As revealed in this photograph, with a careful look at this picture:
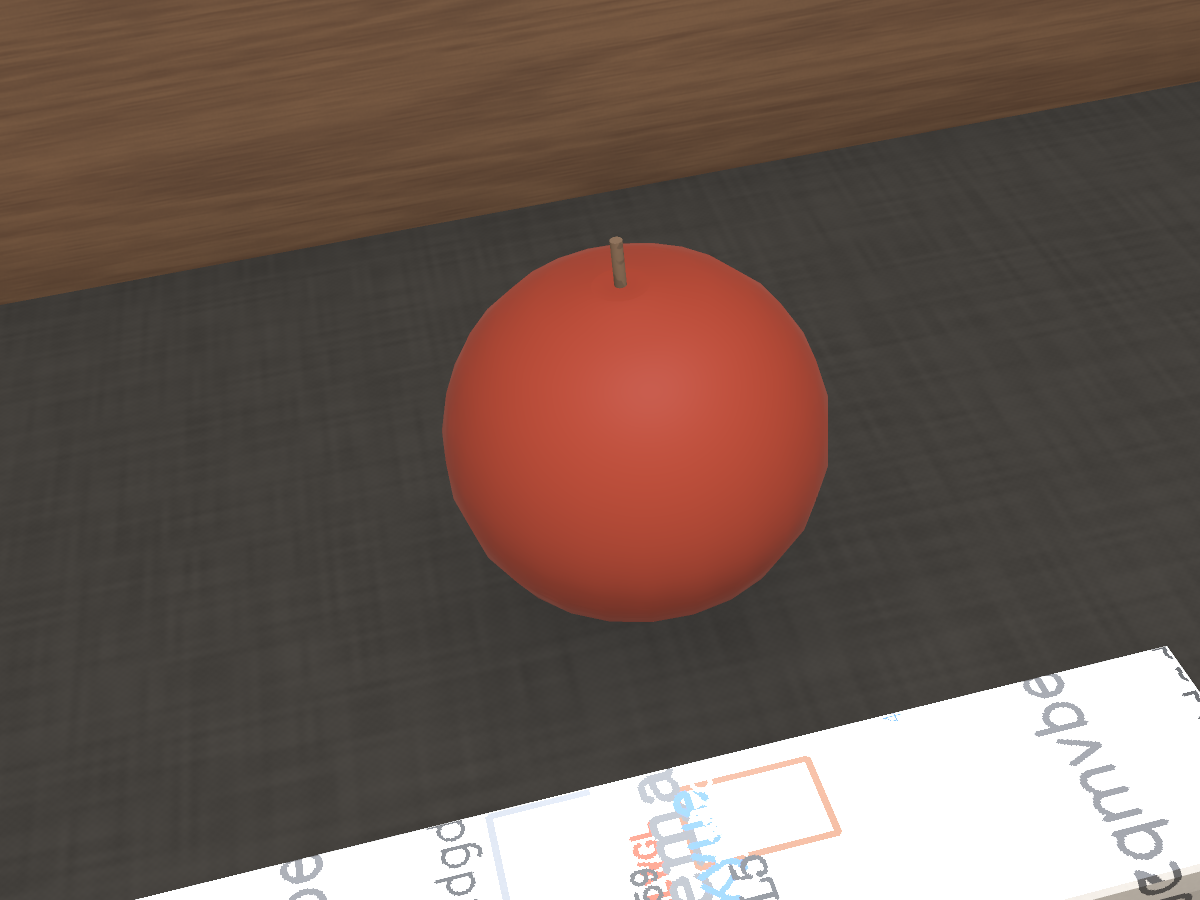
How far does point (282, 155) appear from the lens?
1.490ft

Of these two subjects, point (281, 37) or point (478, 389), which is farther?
point (281, 37)

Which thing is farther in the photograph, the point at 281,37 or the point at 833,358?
the point at 281,37

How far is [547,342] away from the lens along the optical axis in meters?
0.30

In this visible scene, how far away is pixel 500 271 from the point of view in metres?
0.45

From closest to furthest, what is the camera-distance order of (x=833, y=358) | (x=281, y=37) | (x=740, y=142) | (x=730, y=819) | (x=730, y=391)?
(x=730, y=819) < (x=730, y=391) < (x=833, y=358) < (x=281, y=37) < (x=740, y=142)

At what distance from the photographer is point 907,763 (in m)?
0.25

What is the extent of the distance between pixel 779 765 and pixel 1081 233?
235mm

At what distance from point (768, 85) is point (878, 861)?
289 mm

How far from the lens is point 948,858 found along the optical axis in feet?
0.79

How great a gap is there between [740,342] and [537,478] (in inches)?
1.83

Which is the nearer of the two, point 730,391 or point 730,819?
point 730,819

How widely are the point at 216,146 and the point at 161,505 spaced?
0.12 meters

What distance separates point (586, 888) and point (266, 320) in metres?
0.24

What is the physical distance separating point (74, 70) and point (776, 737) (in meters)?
0.27

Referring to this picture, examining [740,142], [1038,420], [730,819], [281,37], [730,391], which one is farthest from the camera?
[740,142]

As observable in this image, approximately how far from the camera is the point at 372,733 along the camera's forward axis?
319mm

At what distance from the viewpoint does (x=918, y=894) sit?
235 mm

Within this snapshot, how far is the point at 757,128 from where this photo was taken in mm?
480

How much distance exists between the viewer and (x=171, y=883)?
0.970 feet

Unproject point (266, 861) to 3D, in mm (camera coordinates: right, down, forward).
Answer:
(-64, 79, 298)

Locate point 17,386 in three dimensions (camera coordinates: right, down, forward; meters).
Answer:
(-0.160, -0.017, 0.426)

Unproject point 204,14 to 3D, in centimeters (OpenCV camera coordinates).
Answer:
(-10.8, -11.9, 42.4)
